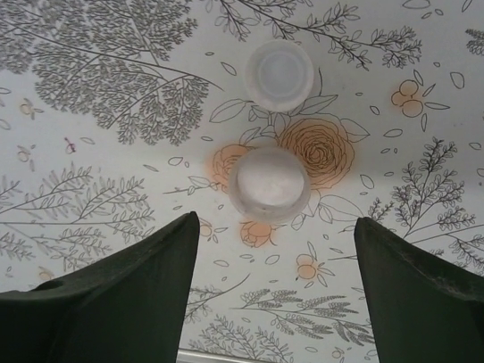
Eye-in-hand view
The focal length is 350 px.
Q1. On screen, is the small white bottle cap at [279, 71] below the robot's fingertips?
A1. no

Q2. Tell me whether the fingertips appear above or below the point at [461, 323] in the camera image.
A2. above

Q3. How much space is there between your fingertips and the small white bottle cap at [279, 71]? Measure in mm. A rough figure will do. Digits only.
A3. 67

